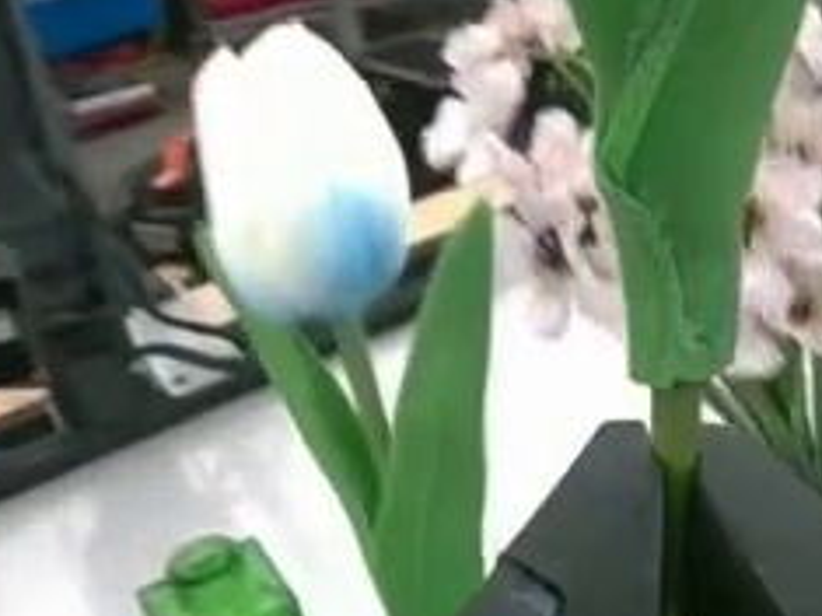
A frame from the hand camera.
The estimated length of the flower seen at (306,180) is 49 millimeters.
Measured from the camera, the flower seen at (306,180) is 172 millimeters away.
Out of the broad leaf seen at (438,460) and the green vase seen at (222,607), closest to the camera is the broad leaf.
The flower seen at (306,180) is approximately 32 millimeters in width.
